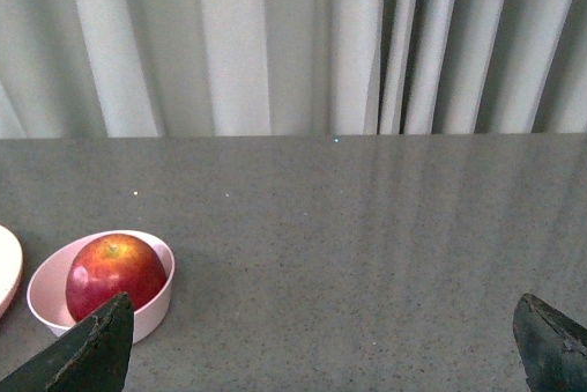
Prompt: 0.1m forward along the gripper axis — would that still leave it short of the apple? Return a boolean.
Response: True

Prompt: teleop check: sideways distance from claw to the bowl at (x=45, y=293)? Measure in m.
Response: 0.216m to the left

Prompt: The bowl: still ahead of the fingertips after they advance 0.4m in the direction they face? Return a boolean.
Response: False

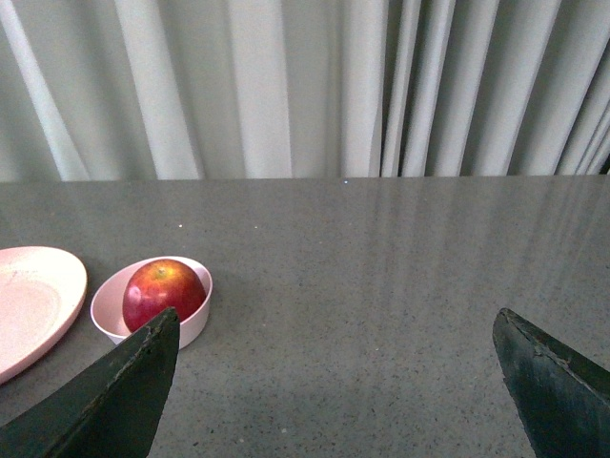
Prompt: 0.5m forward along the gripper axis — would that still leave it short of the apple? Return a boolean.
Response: False

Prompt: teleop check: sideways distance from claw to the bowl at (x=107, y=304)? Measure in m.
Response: 0.217m to the left

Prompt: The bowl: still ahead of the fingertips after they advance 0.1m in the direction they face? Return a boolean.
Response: True

